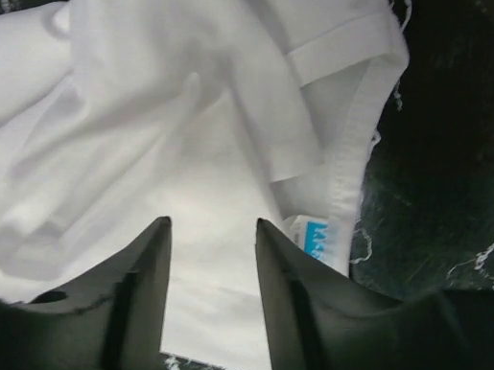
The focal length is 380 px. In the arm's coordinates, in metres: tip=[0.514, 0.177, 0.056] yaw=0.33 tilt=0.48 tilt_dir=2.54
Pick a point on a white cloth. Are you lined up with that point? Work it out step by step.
White cloth: at (119, 107)
Spot straight below the gripper: (236, 182)
Gap right in the picture ≈ -0.054 m
Gap up in the picture ≈ 0.036 m
Picture right, in the arm's axes = (cos(yaw), sin(yaw)) = (cos(0.33), sin(0.33)) = (0.946, 0.324)
Picture up, in the arm's axes = (-sin(yaw), cos(yaw)) = (-0.324, 0.946)
Move = gap right * picture right + gap up * picture up = -0.054 * (0.946, 0.324) + 0.036 * (-0.324, 0.946) = (-0.063, 0.017) m
New position = tip + move = (0.514, 0.177) + (-0.063, 0.017) = (0.451, 0.194) m
Distance to move = sqrt((-0.063)^2 + 0.017^2) = 0.065 m
Lined up (within 0.02 m)? 0.065 >= 0.02, so no
